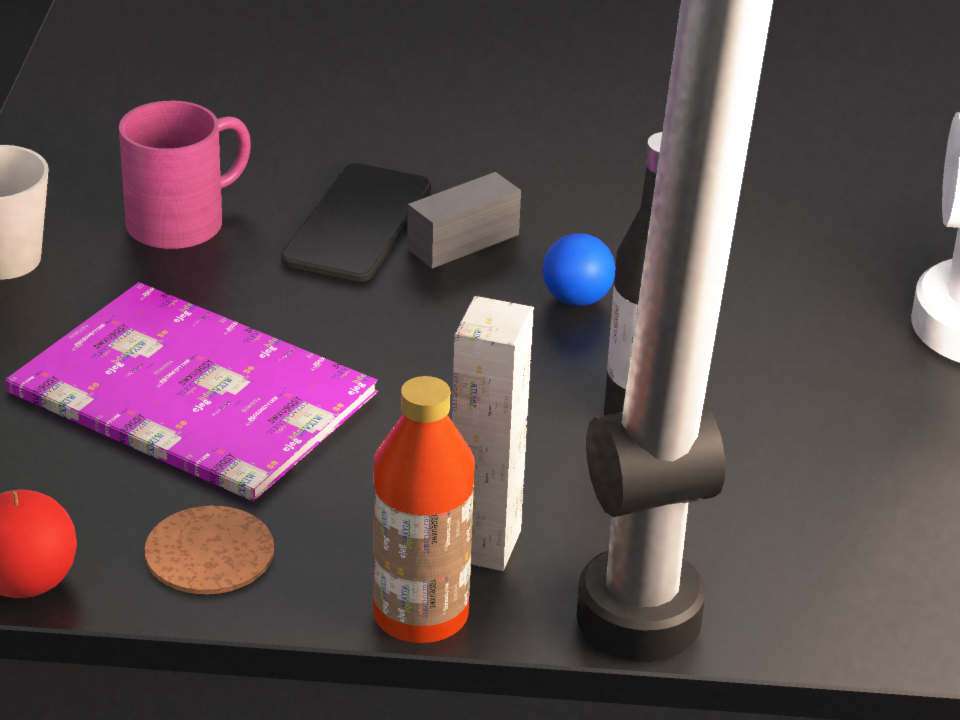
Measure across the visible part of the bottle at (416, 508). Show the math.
Physical span ≈ 6.2 cm
Edge pixels: (373, 507), (472, 511)
Span in pixels = √((472 - 373)² + (511 - 507)²) = 99 px
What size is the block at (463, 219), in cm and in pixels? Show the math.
Physical span ≈ 9.8 cm
Edge pixels: (407, 240), (520, 199)
Span in pixels = √((520 - 407)² + (240 - 199)²) = 120 px
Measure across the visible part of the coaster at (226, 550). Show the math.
Physical span ≈ 8.6 cm
Edge pixels: (145, 550), (273, 550)
Span in pixels = 273 - 145 = 128 px
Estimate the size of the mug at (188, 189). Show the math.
Physical span ≈ 11.7 cm
Edge pixels: (182, 101), (192, 245)
Span in pixels = √((192 - 182)² + (245 - 101)²) = 144 px
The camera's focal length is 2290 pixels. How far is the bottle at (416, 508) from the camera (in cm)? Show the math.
Depth = focal length · physical span / span in pixels = 2290 · 6.2 / 99 = 143.4 cm
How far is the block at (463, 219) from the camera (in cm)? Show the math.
Depth = focal length · physical span / span in pixels = 2290 · 9.8 / 120 = 187.0 cm
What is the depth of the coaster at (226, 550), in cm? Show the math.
Depth = focal length · physical span / span in pixels = 2290 · 8.6 / 128 = 153.9 cm
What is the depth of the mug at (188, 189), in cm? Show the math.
Depth = focal length · physical span / span in pixels = 2290 · 11.7 / 144 = 186.1 cm
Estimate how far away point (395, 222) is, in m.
1.874
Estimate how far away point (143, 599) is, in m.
1.510
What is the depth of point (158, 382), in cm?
168.4
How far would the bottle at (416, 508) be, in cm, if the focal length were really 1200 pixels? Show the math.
Depth = focal length · physical span / span in pixels = 1200 · 6.2 / 99 = 75.2 cm
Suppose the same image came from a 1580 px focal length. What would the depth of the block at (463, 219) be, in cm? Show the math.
Depth = focal length · physical span / span in pixels = 1580 · 9.8 / 120 = 129.0 cm
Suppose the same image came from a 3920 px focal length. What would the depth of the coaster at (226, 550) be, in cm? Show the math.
Depth = focal length · physical span / span in pixels = 3920 · 8.6 / 128 = 263.4 cm
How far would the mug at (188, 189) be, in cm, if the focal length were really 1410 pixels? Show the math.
Depth = focal length · physical span / span in pixels = 1410 · 11.7 / 144 = 114.6 cm
